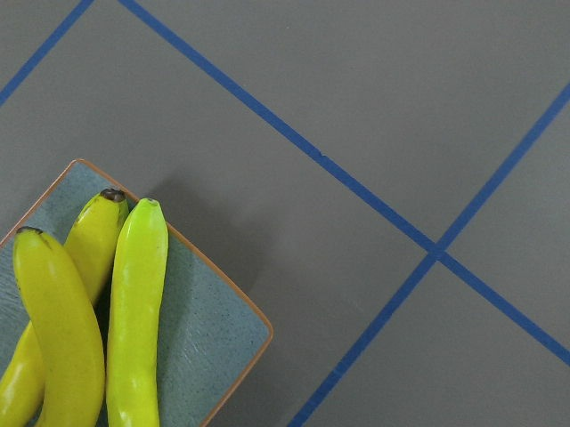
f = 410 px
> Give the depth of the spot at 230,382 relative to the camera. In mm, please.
306
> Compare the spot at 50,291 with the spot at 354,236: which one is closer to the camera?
spot at 50,291
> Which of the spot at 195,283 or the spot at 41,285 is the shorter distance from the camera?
spot at 41,285
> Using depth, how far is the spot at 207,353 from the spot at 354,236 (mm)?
159
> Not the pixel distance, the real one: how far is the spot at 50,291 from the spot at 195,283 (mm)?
98
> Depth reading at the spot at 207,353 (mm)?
316
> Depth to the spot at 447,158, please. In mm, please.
372
